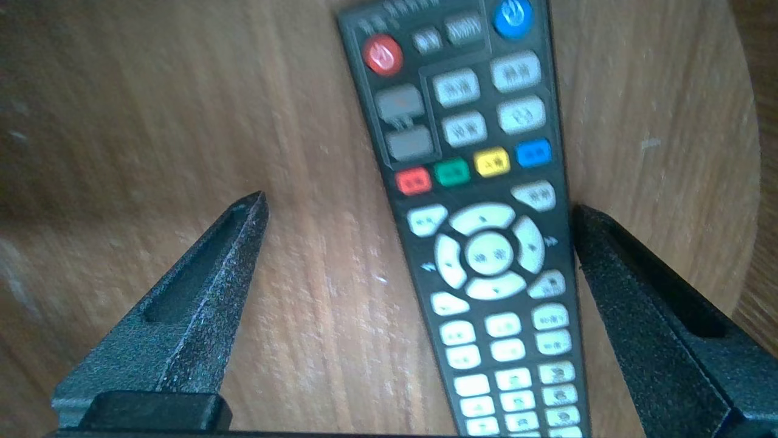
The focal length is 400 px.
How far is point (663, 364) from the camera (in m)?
0.078
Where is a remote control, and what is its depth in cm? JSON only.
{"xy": [452, 56], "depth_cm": 10.5}
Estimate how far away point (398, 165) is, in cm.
11.9
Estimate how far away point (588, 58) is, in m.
0.111
